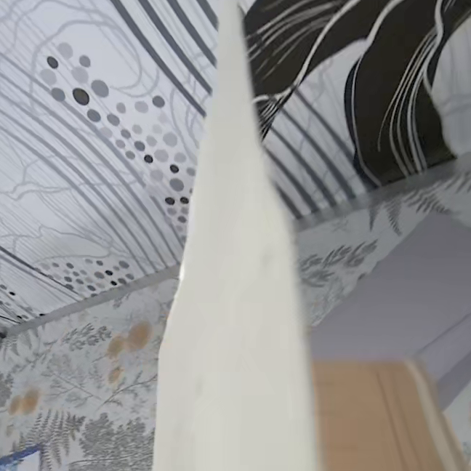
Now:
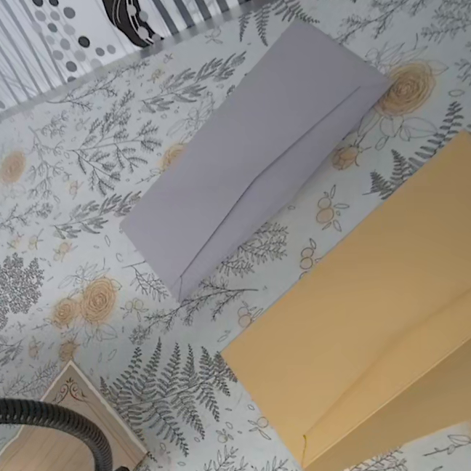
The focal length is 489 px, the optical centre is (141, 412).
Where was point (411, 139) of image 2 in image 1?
out of view
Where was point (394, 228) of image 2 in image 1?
out of view
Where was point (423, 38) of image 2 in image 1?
out of view
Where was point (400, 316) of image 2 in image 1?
out of view
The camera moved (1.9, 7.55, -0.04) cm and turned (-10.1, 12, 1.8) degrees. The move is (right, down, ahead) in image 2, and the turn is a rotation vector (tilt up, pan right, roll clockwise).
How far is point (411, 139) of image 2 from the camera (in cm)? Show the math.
Match in image 1: out of view, so can't triangulate
Estimated depth ≈ 35.4 cm
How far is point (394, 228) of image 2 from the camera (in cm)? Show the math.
Match in image 1: out of view, so can't triangulate
Estimated depth ≈ 35.0 cm
